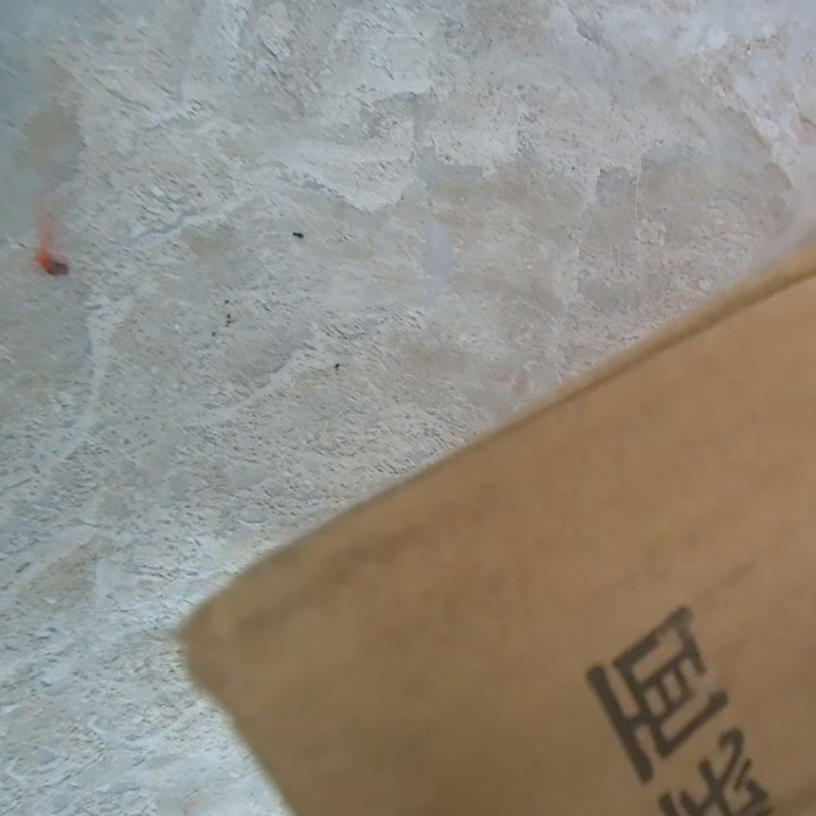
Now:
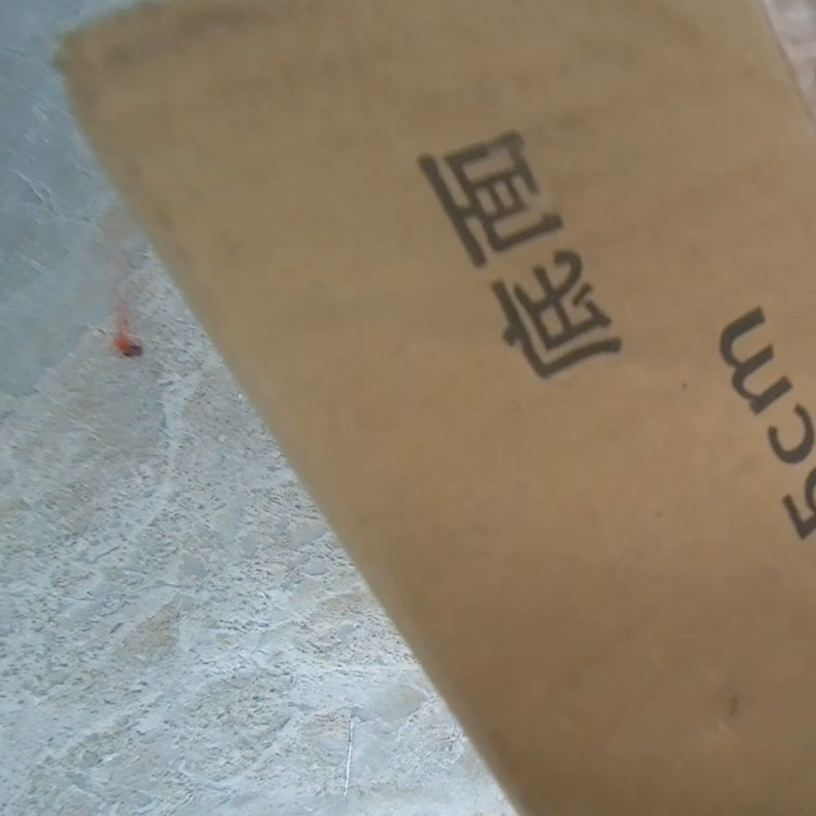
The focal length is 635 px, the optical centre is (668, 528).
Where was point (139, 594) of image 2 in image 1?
[52, 532]
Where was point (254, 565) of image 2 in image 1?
[184, 508]
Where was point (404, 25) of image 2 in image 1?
moved
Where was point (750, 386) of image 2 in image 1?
moved
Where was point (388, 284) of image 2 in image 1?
moved
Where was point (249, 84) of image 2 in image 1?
moved
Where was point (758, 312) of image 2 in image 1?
moved
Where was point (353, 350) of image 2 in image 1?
moved
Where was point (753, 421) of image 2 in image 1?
moved
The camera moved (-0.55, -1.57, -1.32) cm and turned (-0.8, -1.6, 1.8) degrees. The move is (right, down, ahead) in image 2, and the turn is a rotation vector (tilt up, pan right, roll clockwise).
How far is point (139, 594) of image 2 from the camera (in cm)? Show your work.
Match in image 1: (52, 532)
Lens distortion: small
Without the rotation = (52, 532) rotated by (0.8, 1.6, -1.8) degrees = (86, 542)
Shift in x = 86 - 139 = -53 px
Pixels from centre = 86 - 668 = -582 px
Depth = (focal length · move right - pixels from centre · move ahead) / shift = (635 · (-0.55) - (-582) · (-1.32)) / (-53) = (-349.25 - 768.24) / (-53) = -1117.49 / (-53) = 21.1 cm
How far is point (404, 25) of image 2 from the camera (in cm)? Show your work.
Match in image 1: it moved, so can't triangulate
Estimated depth ≈ 7.6 cm
